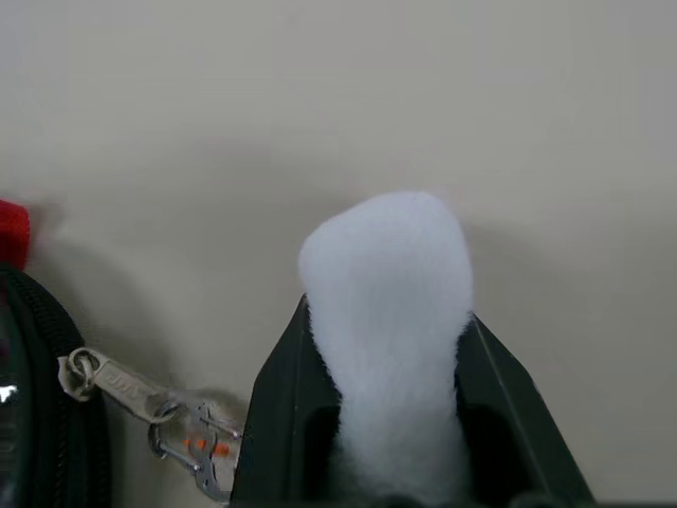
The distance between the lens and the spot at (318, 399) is 59 millimeters.
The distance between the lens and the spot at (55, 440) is 91 millimeters.
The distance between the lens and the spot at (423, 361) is 63 millimeters.
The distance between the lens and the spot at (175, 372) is 113 millimeters.
